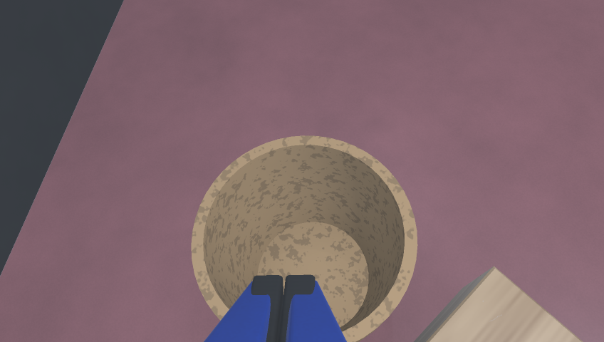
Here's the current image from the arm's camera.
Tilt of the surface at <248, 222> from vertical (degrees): 7
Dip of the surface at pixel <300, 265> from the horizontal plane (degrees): 0
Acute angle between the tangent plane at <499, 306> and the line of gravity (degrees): 90
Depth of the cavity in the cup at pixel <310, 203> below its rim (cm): 7.0
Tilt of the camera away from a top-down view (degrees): 28
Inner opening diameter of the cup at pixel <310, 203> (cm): 7.3
